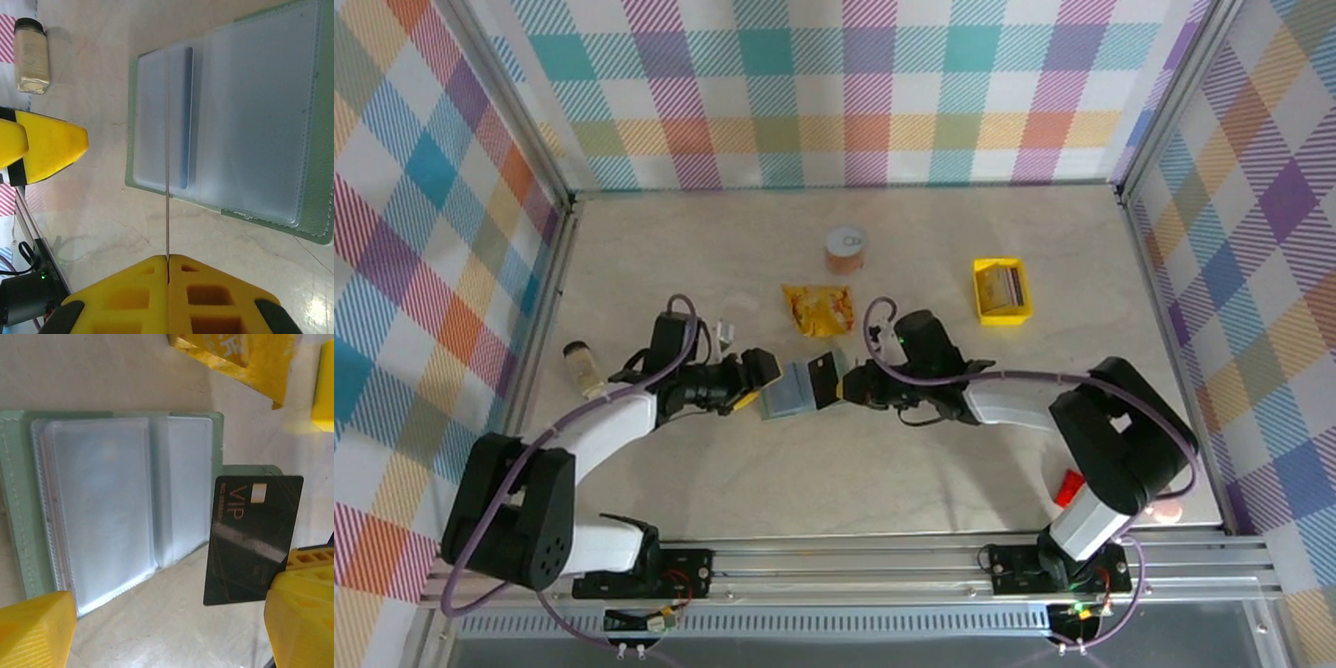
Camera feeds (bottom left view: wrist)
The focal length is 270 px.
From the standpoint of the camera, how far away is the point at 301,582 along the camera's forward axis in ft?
0.546

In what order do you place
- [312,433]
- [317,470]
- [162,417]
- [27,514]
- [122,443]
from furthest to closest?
[317,470]
[312,433]
[162,417]
[122,443]
[27,514]

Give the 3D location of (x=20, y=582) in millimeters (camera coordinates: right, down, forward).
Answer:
(-66, 37, 122)

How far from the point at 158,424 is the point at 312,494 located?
394 millimetres

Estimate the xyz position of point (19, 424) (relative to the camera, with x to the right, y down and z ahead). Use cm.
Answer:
(-5.7, -2.9, 10.5)

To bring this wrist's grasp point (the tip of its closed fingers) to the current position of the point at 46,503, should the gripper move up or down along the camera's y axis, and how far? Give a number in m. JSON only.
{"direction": "up", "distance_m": 0.034}

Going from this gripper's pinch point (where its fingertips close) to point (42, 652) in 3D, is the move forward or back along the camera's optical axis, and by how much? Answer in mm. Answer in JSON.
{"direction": "back", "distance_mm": 22}

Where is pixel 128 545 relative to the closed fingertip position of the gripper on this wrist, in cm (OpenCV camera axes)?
(-2.2, -1.0, 6.1)

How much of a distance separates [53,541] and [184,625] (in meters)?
0.150

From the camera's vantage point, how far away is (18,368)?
0.110m

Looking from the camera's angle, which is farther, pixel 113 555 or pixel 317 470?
pixel 317 470

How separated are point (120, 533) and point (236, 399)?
0.531 feet

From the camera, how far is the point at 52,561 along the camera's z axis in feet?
0.402

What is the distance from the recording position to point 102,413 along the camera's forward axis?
0.460 ft

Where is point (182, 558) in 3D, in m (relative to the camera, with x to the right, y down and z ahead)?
(0.011, 0.042, 0.195)

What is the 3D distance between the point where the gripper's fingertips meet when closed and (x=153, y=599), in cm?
10.6

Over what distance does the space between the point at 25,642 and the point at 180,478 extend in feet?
0.439

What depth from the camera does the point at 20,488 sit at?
4.30 inches

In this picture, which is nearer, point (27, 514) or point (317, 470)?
point (27, 514)

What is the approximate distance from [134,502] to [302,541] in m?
0.398

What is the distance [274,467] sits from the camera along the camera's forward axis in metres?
0.210

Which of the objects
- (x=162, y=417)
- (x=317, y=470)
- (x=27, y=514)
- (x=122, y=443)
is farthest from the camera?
(x=317, y=470)

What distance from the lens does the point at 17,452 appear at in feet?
0.348

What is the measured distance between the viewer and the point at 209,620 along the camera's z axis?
10.11 inches

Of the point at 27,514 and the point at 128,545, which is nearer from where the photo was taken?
the point at 27,514

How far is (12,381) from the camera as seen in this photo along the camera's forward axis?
108 millimetres

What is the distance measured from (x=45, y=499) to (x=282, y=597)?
97 mm
